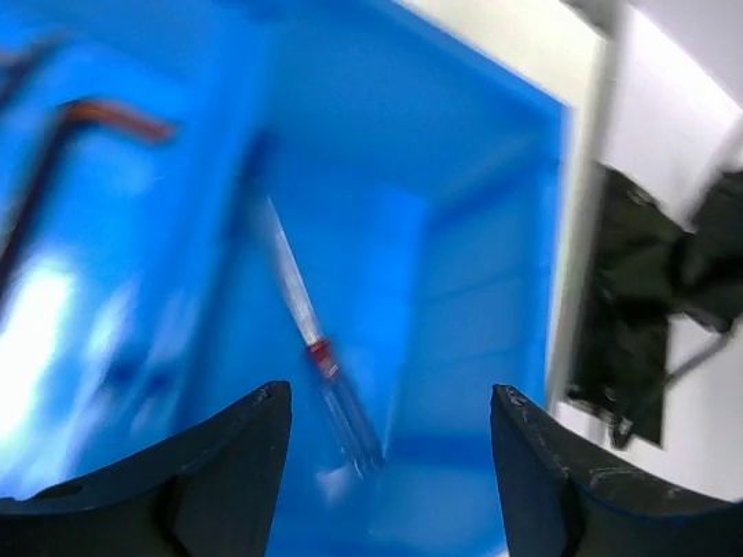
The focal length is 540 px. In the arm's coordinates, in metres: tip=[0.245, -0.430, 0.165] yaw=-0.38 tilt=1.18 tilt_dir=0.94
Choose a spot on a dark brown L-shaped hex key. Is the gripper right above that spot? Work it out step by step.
Dark brown L-shaped hex key: at (83, 113)
Spot straight below the gripper: (249, 423)
Error right in the image ≈ -0.090 m
Error up in the image ≈ 0.141 m
Image right, in the arm's axes = (cos(yaw), sin(yaw)) = (cos(-0.38), sin(-0.38)) = (0.929, -0.371)
Image up, in the arm's axes = (-sin(yaw), cos(yaw)) = (0.371, 0.929)
Move = error right · image right + error up · image up = -0.090 · (0.929, -0.371) + 0.141 · (0.371, 0.929) = (-0.031, 0.164) m
Goal = tip + move = (0.245, -0.430) + (-0.031, 0.164) = (0.214, -0.266) m
Distance to move = √((-0.031)² + 0.164²) = 0.167 m
Lined up (within 0.02 m)? 0.167 ≥ 0.02, so no
